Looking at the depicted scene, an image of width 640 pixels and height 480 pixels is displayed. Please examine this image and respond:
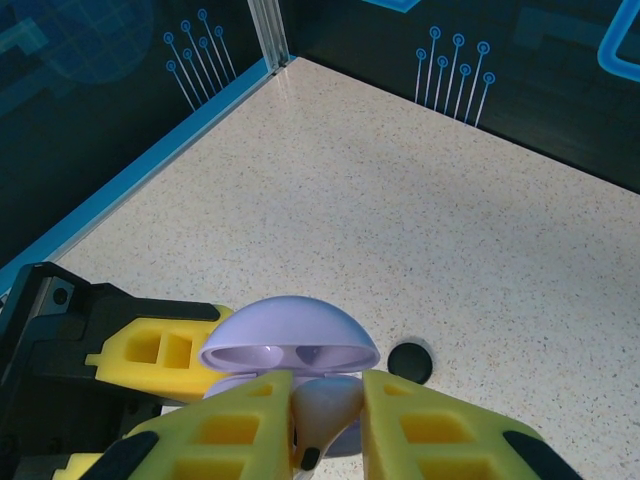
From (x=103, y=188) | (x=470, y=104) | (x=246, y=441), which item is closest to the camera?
(x=246, y=441)

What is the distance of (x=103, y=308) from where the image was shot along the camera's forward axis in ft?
0.41

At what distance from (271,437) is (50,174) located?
0.69 meters

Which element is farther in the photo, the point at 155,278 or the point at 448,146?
the point at 448,146

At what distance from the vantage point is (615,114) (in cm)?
47.3

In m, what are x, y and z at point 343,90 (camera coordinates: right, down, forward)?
(0.040, -0.276, 0.701)

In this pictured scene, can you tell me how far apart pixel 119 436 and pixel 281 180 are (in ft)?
1.64

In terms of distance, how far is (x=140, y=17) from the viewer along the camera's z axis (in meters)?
0.58

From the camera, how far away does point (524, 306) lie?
0.46 m

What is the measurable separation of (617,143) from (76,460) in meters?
0.62

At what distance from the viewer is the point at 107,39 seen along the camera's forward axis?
0.56 metres

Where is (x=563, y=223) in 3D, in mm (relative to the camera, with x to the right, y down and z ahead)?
(318, -27, 510)

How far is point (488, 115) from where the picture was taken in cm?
59.2

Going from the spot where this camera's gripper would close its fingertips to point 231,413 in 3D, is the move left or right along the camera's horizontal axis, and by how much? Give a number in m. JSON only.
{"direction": "left", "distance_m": 0.018}

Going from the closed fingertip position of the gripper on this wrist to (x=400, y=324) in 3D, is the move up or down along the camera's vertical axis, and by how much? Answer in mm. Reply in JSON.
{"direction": "down", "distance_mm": 62}

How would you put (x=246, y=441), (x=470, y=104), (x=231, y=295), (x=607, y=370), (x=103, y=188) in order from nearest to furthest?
(x=246, y=441) → (x=607, y=370) → (x=231, y=295) → (x=470, y=104) → (x=103, y=188)

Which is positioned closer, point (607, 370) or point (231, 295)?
point (607, 370)

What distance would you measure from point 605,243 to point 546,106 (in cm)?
19.6

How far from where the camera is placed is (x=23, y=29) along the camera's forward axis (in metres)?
0.48

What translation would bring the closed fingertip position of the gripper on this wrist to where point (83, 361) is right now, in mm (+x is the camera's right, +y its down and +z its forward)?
(-73, 1, 23)

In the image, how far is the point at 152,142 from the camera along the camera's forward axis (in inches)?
27.74

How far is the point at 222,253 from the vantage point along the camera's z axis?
55.5cm

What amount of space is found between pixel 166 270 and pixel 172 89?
0.34 m

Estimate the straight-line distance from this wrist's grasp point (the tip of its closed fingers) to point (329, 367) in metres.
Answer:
0.01

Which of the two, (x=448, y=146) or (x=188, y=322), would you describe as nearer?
(x=188, y=322)

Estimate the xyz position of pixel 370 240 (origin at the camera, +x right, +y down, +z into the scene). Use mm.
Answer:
(67, -5, 535)

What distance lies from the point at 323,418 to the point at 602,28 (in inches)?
20.89
